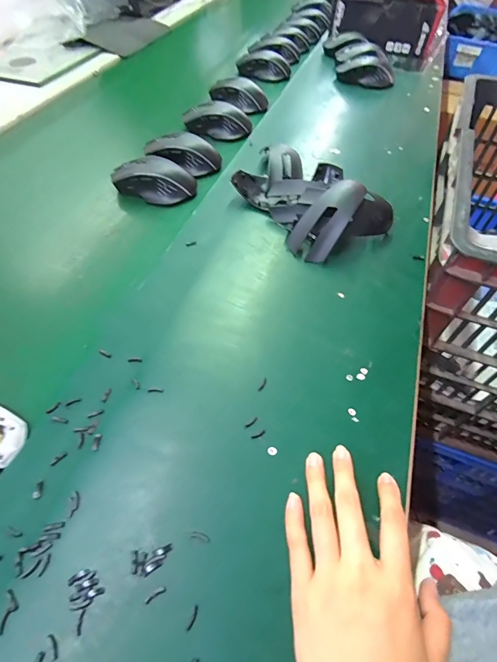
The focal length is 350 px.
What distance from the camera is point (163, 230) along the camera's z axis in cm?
49.9

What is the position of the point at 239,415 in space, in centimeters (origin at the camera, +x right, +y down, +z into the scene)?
(-0.8, 7.2, 30.1)

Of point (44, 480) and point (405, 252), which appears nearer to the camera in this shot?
point (44, 480)

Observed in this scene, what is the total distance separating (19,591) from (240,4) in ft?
5.799

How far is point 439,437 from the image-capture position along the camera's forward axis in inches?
25.27

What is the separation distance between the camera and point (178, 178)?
1.571 ft

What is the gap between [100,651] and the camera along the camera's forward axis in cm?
21.3

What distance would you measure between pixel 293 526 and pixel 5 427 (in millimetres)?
239

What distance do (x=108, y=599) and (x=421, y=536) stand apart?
34.0 centimetres

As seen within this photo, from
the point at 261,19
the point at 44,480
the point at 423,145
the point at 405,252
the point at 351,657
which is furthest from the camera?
the point at 261,19

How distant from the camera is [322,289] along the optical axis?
39.2cm

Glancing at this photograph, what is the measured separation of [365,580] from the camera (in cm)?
20.8

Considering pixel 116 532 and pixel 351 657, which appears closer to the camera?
pixel 351 657

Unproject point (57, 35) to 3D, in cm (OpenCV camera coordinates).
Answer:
(-44.8, -69.4, 82.9)

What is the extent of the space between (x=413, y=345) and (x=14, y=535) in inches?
14.39

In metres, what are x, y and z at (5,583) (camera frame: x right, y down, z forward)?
(-0.158, 0.164, 0.230)

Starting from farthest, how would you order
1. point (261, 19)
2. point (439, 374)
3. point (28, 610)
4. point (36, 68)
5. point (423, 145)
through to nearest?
1. point (261, 19)
2. point (36, 68)
3. point (423, 145)
4. point (439, 374)
5. point (28, 610)

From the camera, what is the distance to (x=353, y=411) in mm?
307

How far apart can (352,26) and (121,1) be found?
60.5cm

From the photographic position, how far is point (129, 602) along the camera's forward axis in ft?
0.741

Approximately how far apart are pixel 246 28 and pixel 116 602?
176.5cm

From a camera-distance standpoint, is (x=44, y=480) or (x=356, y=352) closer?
(x=44, y=480)

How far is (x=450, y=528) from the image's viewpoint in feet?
3.051
